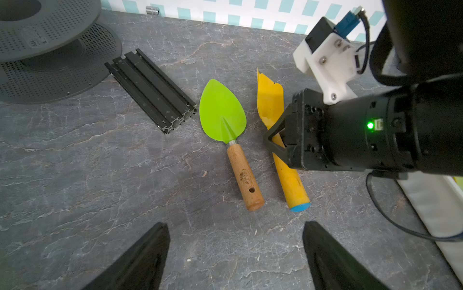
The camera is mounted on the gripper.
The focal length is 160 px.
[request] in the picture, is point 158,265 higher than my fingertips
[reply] no
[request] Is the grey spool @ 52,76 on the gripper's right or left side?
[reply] left
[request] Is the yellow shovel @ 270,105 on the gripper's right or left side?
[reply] right
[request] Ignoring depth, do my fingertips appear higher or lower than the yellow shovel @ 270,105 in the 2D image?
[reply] lower
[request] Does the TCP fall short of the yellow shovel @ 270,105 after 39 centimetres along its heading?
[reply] no
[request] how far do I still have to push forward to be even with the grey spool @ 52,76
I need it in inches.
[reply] 7.8 inches
